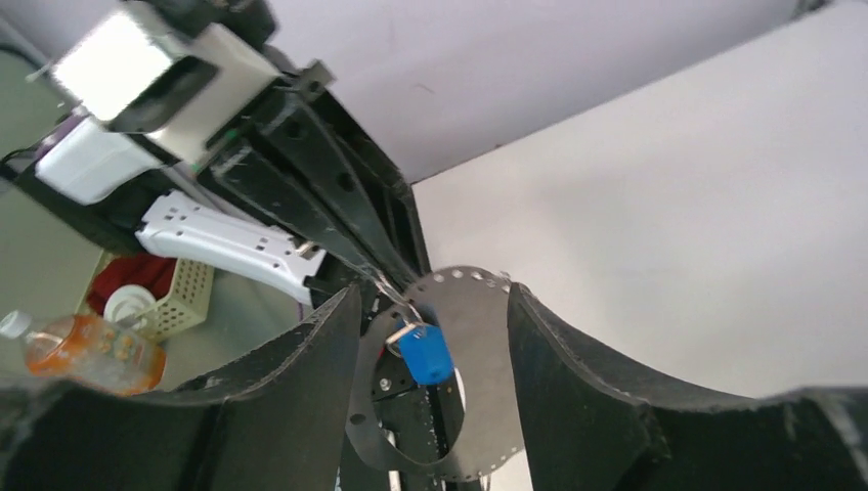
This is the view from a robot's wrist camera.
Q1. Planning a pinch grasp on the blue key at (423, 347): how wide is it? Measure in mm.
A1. 22mm

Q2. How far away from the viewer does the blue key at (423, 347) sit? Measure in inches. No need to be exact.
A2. 8in

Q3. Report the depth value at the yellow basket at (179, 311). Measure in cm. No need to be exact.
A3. 69cm

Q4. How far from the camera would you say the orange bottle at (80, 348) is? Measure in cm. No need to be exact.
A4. 57cm

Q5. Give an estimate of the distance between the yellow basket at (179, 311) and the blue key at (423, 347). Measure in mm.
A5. 620mm

